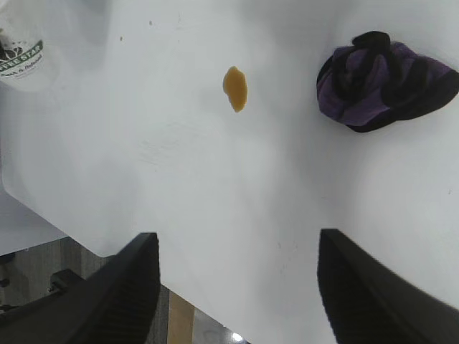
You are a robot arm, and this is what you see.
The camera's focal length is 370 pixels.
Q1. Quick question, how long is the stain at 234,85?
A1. ~4.5cm

